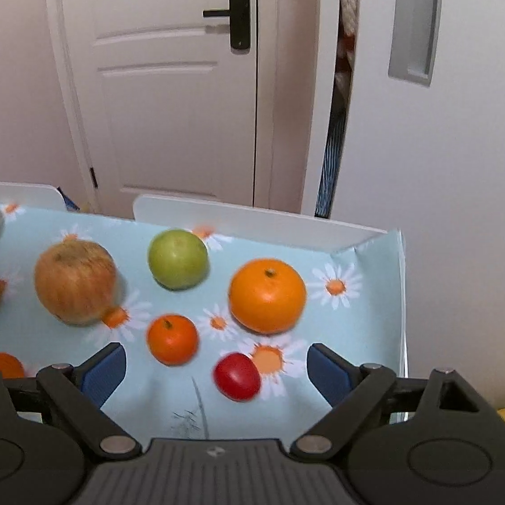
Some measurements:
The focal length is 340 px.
A straight line from the red fruit @ <236, 376> to the small orange @ <171, 337> would be 5.3 centimeters long.
A gripper closing on the green apple @ <178, 263> needs an opening of about 5.1 centimeters.
Out of the small orange @ <171, 337> and the green apple @ <178, 263>, closest to the camera is the small orange.
The true width of the small orange @ <171, 337> is 3.8 centimeters.
Looking through the camera, the red fruit @ <236, 376> is about 21.3 centimeters away.
A gripper closing on the red fruit @ <236, 376> needs an opening of about 3.0 centimeters.
